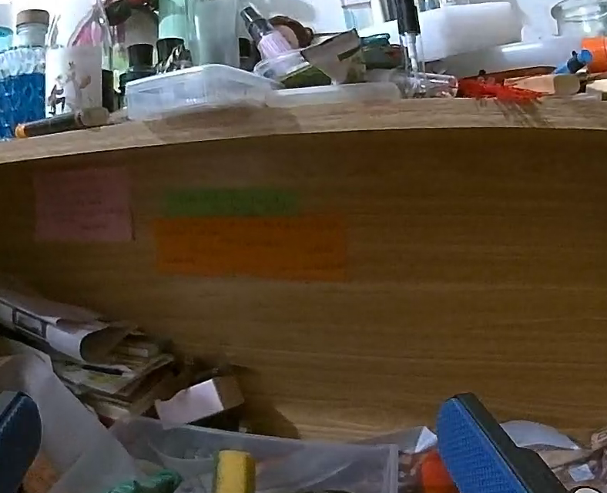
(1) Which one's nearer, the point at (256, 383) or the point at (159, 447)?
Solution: I'd say the point at (159, 447).
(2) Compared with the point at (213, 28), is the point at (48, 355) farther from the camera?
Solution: Yes.
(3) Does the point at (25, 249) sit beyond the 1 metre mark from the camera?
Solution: No.
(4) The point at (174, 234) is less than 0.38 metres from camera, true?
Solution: No.
